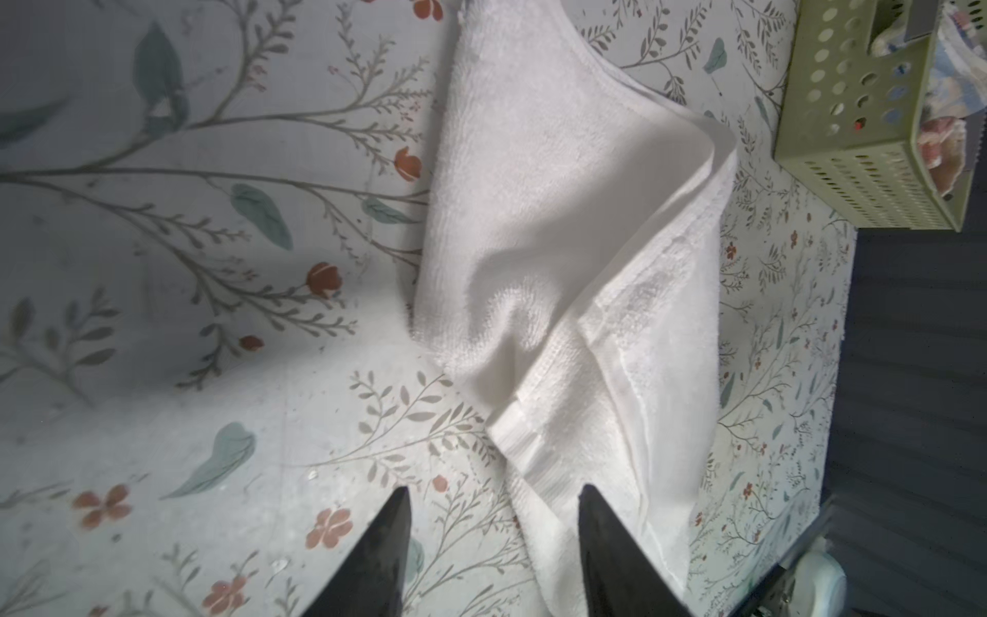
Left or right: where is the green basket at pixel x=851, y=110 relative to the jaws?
Relative to my fingers, the green basket at pixel x=851, y=110 is on my right.
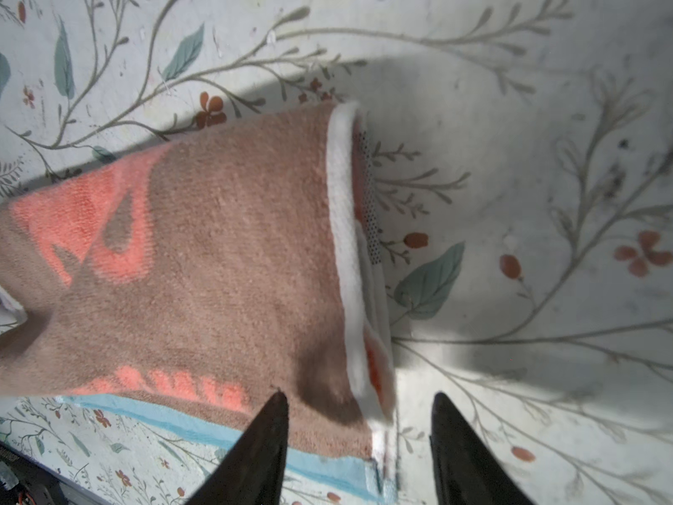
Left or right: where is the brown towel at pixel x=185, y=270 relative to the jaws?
Relative to my fingers, the brown towel at pixel x=185, y=270 is on my left.
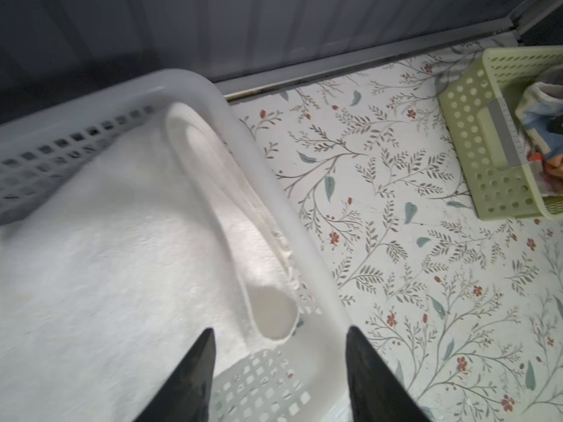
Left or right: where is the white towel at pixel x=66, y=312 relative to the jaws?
Relative to my fingers, the white towel at pixel x=66, y=312 is on my left.
